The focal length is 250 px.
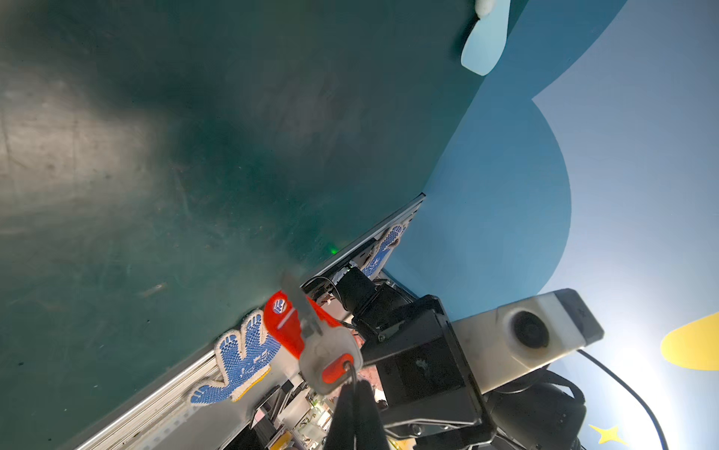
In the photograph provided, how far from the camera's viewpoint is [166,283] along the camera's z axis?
0.16 m

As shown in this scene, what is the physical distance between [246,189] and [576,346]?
210 millimetres

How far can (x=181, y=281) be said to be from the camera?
17.1 centimetres

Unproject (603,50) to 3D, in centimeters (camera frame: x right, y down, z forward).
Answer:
(35.5, -26.4, 36.0)

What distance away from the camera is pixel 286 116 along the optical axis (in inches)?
6.00

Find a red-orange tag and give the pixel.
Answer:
(284, 327)

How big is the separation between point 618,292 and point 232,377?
0.68 meters

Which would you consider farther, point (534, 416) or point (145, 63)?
point (534, 416)

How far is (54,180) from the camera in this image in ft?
0.30

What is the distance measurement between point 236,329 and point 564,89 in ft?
1.89

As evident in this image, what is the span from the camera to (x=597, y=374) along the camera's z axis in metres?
0.55

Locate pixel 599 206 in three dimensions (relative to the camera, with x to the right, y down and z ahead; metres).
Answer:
(0.425, -0.070, 0.436)

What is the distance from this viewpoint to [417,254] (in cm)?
70.7

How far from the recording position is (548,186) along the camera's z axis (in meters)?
0.47

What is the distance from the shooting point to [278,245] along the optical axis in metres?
0.24

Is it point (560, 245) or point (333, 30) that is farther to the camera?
point (560, 245)

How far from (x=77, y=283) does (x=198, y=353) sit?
6.26 inches

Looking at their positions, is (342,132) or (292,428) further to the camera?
(292,428)
